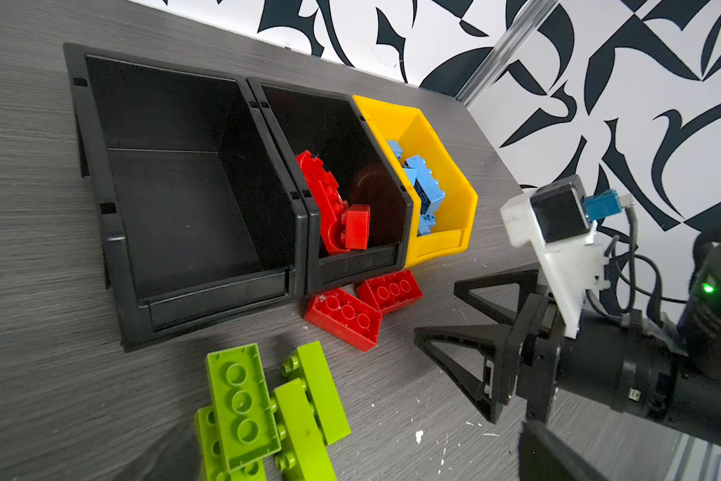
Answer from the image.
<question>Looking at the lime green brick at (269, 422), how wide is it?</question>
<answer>35 millimeters</answer>
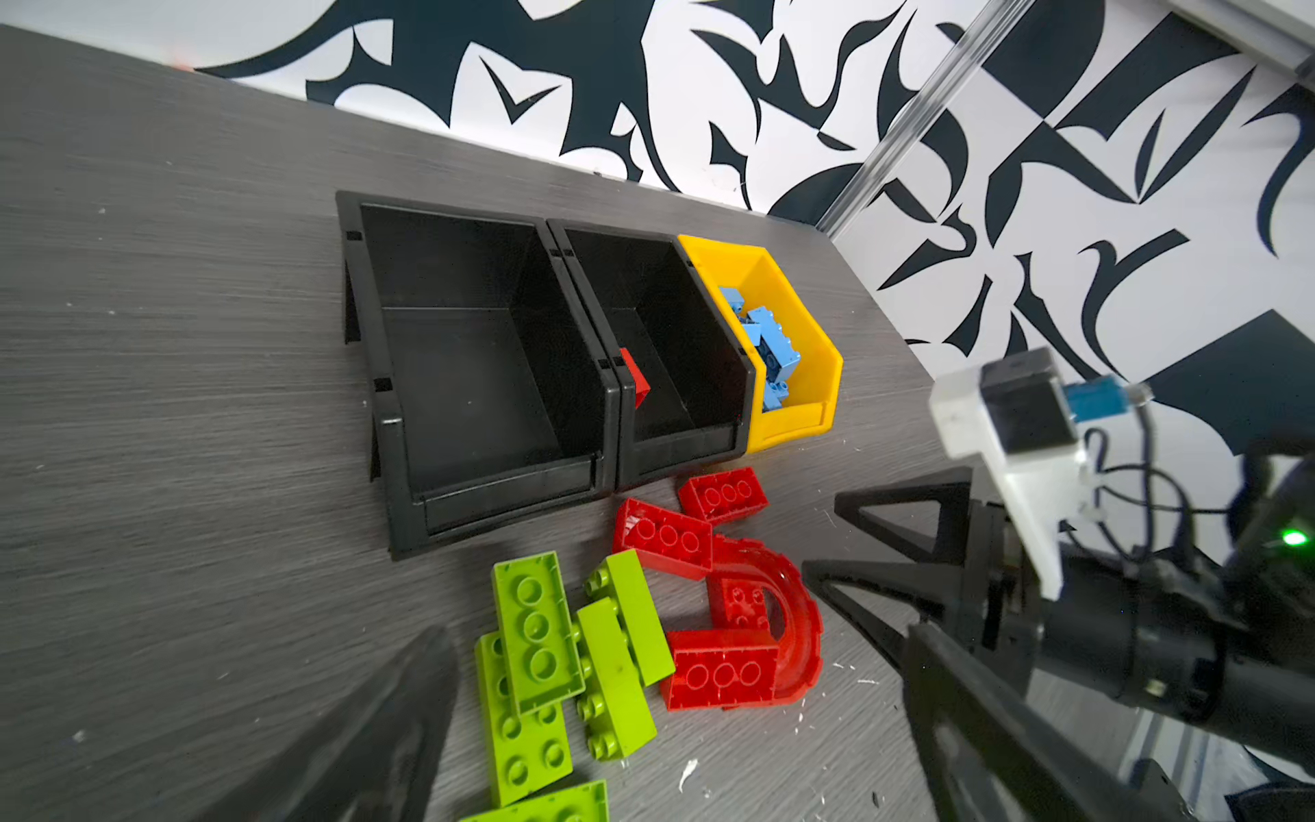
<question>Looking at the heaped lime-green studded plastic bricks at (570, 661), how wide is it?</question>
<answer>34 millimeters</answer>
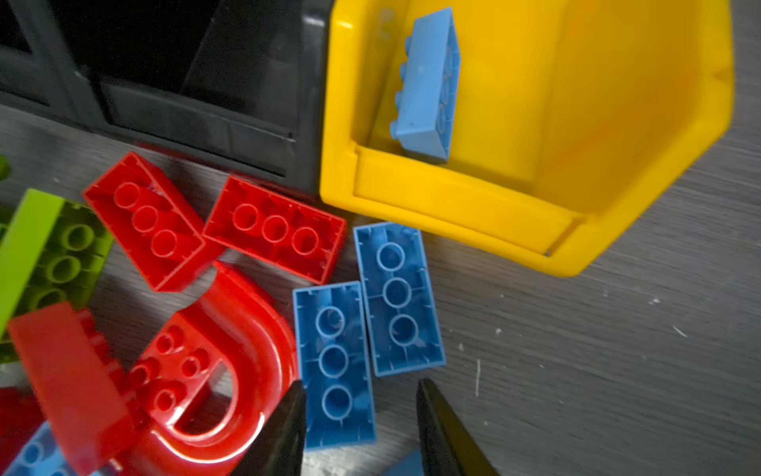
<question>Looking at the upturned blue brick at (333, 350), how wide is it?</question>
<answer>30 millimeters</answer>
